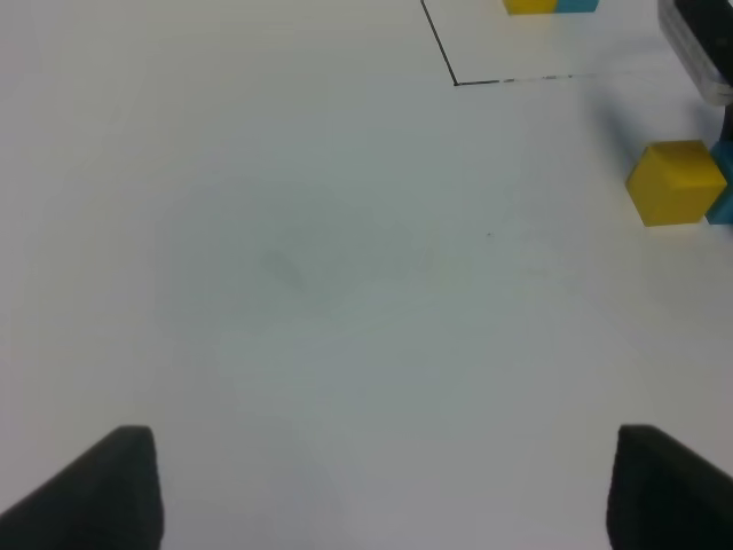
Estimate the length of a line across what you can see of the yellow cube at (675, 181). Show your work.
True size: about 5.2 cm
Endpoints: (673, 142), (678, 222)
Apparent size = sqrt((678 - 673)^2 + (222 - 142)^2) = 80 px
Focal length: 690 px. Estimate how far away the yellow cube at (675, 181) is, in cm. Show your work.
Distance from the camera = focal length * true size / apparent size = 690 * 5.2 / 80 = 44.9 cm
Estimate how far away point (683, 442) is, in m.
0.38
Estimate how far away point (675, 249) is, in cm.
45.6
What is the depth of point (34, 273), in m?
0.40
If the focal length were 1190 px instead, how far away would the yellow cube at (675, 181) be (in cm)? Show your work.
Distance from the camera = focal length * true size / apparent size = 1190 * 5.2 / 80 = 77.3 cm
